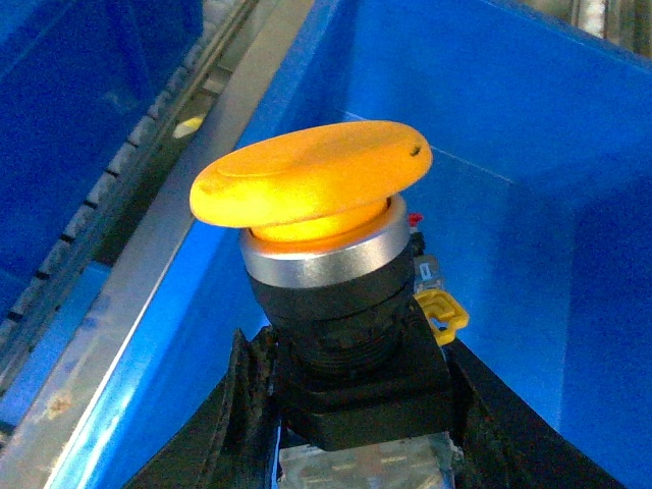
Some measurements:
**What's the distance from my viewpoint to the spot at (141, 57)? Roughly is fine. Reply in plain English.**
From where the picture was taken, the spot at (141, 57) is about 36 centimetres away.

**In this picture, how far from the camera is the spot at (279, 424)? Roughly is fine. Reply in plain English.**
The estimated depth of the spot at (279, 424) from the camera is 8 centimetres.

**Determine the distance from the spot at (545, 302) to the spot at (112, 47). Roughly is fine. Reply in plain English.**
The estimated distance from the spot at (112, 47) to the spot at (545, 302) is 45 centimetres.

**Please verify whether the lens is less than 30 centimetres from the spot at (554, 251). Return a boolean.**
False

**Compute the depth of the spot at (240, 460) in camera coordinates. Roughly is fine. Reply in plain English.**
The spot at (240, 460) has a depth from the camera of 7 centimetres.

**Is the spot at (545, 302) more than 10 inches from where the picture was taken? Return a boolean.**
True

